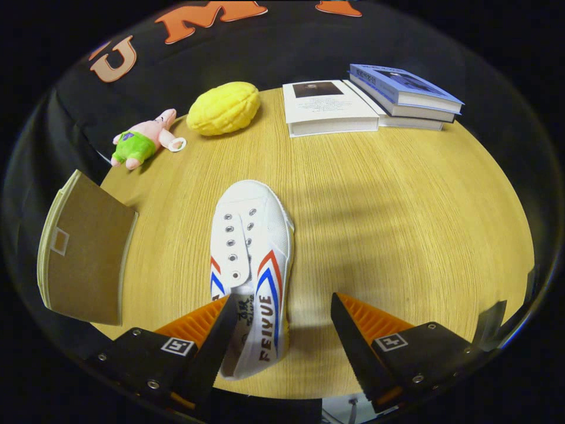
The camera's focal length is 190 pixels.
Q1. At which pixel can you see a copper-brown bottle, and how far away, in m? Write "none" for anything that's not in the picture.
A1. none

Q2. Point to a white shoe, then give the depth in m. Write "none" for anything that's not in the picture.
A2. 252,259, 0.159 metres

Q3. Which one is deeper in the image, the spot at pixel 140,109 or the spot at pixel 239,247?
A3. The spot at pixel 140,109.

